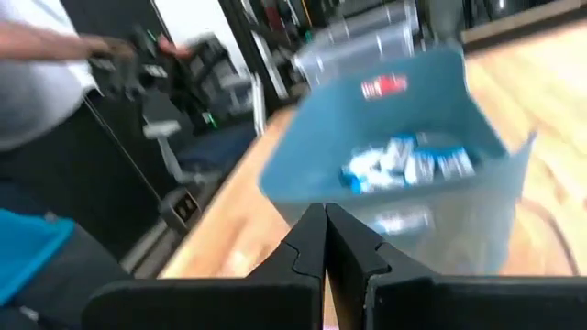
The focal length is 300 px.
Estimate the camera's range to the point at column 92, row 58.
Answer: around 0.644 m
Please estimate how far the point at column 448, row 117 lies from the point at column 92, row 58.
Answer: around 0.716 m
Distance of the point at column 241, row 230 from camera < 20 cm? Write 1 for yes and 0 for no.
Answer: 0
